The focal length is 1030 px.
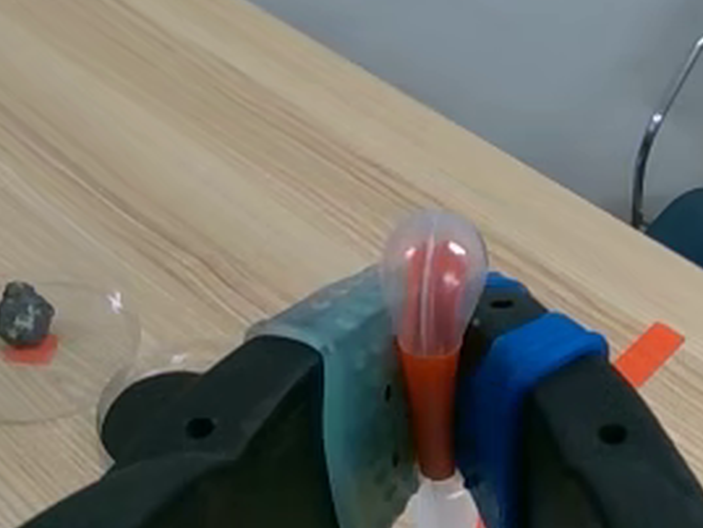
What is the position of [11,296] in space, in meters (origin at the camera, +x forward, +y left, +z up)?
(0.508, 0.155, -0.016)

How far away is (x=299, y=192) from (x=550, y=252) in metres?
0.15

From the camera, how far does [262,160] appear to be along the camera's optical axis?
64.4cm

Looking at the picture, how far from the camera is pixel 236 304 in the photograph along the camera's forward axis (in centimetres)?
54.7

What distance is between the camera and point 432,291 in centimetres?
11.1

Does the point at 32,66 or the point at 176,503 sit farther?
the point at 32,66

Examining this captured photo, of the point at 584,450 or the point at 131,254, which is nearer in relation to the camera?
the point at 584,450

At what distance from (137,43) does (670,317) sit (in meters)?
0.40

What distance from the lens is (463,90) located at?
1210 millimetres

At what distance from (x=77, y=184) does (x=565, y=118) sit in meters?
0.74

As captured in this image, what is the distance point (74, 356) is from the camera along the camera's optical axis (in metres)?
0.51

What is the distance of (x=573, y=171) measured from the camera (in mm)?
1258

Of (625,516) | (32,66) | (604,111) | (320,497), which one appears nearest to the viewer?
(625,516)

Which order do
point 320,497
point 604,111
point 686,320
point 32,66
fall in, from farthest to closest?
point 604,111, point 32,66, point 686,320, point 320,497

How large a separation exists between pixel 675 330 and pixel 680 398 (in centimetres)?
5.2

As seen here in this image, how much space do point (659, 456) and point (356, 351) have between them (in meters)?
0.04

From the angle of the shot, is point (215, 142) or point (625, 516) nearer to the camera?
point (625, 516)

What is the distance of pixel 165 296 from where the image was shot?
548 millimetres

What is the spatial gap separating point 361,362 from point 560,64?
1.11 m

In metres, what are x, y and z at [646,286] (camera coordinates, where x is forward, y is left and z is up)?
(0.587, -0.174, -0.013)

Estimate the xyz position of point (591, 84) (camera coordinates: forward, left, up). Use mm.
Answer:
(1174, -281, 210)

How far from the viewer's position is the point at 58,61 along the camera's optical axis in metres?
0.70

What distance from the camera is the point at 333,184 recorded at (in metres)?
0.63
